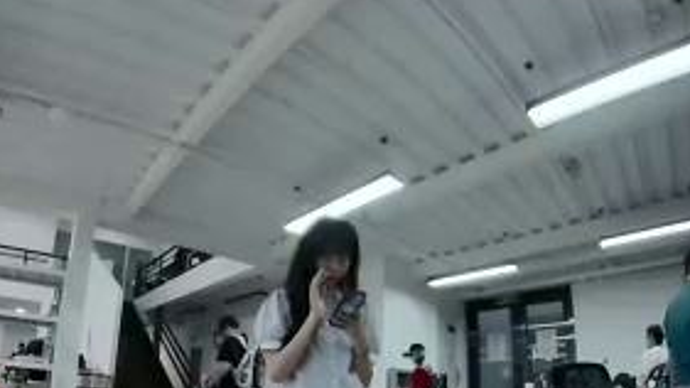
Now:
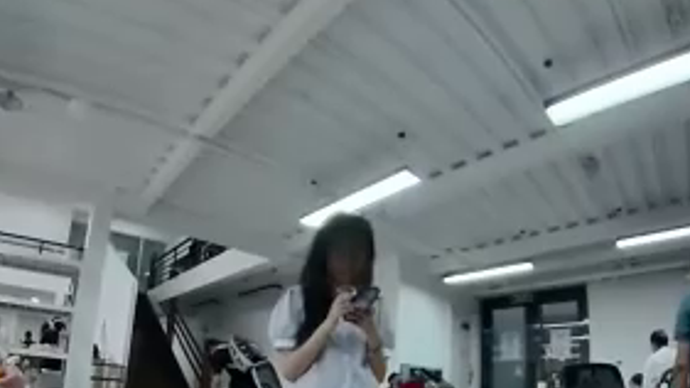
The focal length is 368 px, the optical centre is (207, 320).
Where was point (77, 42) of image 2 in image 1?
[58, 50]
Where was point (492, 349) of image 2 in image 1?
[478, 351]
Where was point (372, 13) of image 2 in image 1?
[353, 18]
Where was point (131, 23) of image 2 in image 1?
[112, 30]
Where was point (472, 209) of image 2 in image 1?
[455, 213]
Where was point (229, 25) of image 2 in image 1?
[210, 32]
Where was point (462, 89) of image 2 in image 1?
[444, 93]
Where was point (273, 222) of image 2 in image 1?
[258, 228]
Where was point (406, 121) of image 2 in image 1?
[388, 126]
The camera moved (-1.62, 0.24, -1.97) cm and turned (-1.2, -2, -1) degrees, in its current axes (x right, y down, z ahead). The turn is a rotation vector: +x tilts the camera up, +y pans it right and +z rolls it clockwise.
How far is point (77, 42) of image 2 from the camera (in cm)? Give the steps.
In image 1: (58, 50)
Lens distortion: too large to triangulate
Depth by eye ≈ 193.4 cm
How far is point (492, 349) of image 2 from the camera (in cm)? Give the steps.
In image 1: (478, 351)
Lens distortion: too large to triangulate
Depth by eye ≈ 495.4 cm
